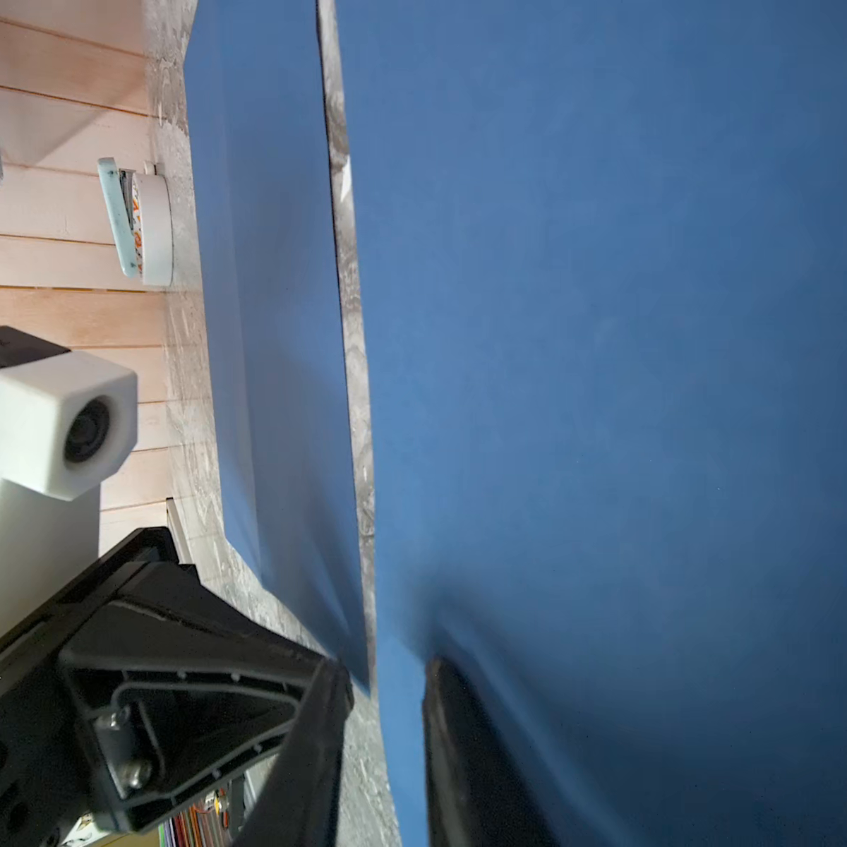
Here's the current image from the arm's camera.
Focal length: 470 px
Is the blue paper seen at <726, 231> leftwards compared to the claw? No.
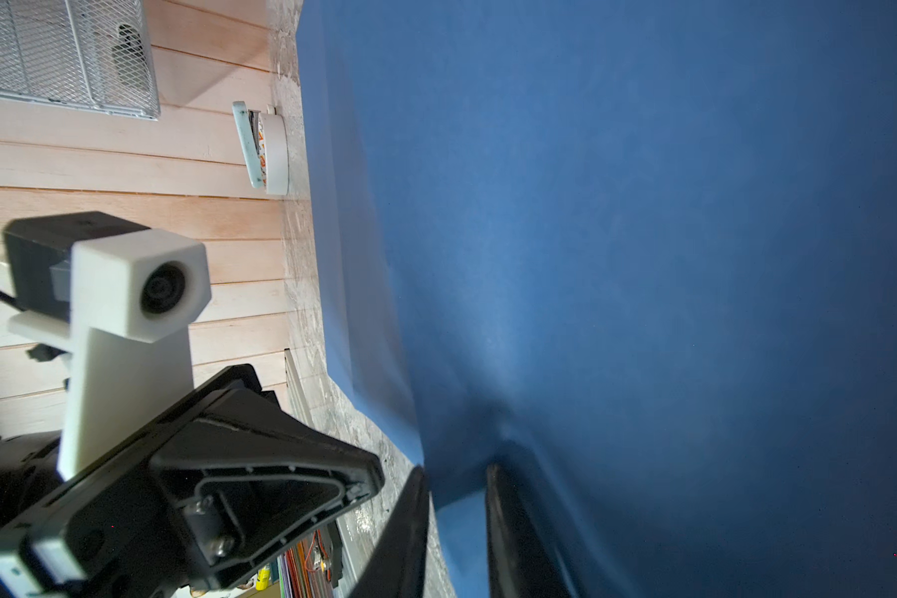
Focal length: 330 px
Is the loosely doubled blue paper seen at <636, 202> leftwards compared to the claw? No.
